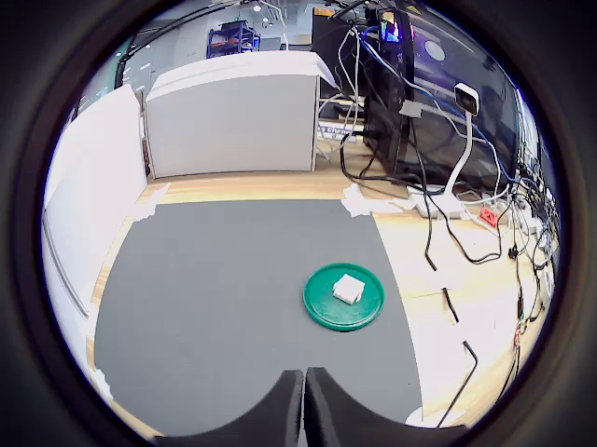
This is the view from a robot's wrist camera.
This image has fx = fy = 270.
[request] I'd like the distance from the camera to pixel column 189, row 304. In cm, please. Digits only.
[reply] 25.4
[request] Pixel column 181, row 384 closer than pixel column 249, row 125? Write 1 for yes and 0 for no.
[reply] 1
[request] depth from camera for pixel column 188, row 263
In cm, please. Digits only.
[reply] 30.0
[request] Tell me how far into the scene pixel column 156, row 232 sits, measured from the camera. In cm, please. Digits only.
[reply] 34.2
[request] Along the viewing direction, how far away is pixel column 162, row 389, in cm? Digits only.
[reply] 16.1
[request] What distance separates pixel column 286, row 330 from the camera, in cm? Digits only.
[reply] 24.0
